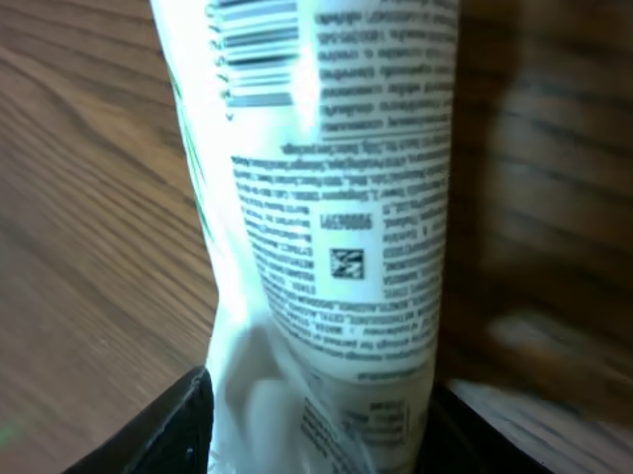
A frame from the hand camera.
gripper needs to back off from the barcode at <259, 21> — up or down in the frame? Down.
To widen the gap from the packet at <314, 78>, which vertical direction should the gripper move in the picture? Down.
